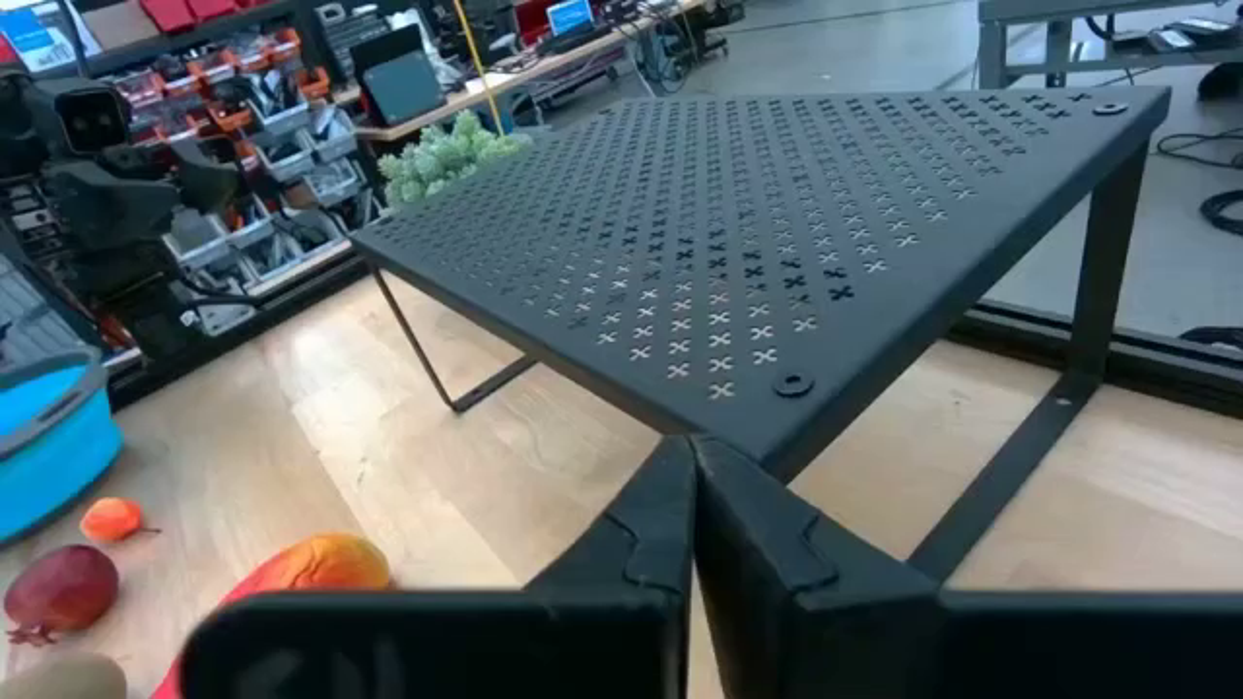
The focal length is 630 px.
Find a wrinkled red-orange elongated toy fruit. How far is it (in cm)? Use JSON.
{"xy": [335, 562], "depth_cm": 28.2}
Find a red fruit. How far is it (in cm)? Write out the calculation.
Location: (63, 593)
Opposite edges: (42, 557), (74, 630)
Apparent size = sqrt((74 - 42)^2 + (630 - 557)^2) = 80 px
True size ≈ 4.6 cm
Depth = focal length * true size / apparent size = 630 * 4.6 / 80 = 36.2 cm
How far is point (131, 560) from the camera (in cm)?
40.3
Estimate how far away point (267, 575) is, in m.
0.27
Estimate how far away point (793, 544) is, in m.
0.07
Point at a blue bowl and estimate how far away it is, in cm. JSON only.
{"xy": [59, 428], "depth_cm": 46.3}
